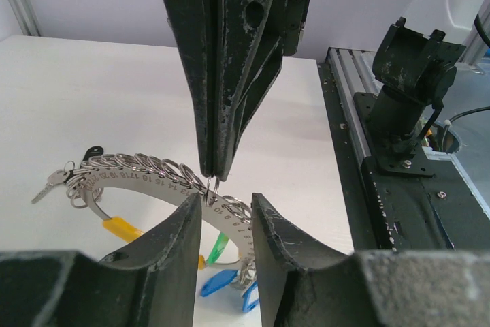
- jaw tip to the blue tag at column 222, row 278 distance: 0.135 m
